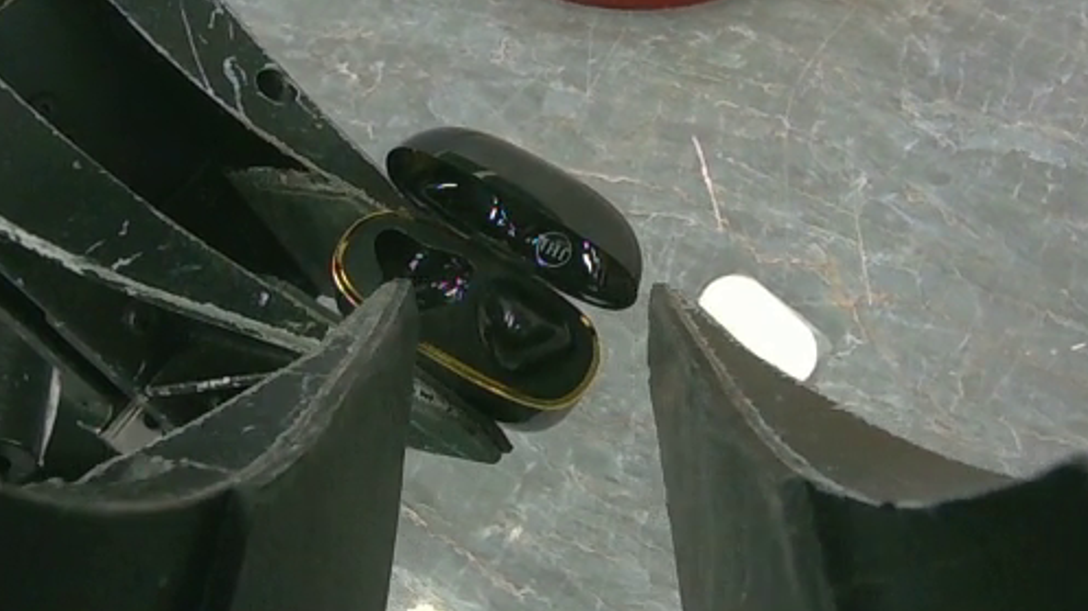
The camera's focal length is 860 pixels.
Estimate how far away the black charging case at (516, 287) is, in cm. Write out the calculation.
Real size: about 4.8 cm
Opposite edges: (383, 212), (596, 333)
Size in pixels = sqrt((596 - 383)^2 + (333 - 212)^2) = 245 px
Distance from the camera = focal length * real size / size in pixels = 860 * 4.8 / 245 = 16.8 cm
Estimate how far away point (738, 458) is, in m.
0.083
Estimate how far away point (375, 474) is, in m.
0.111
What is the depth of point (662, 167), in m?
0.518
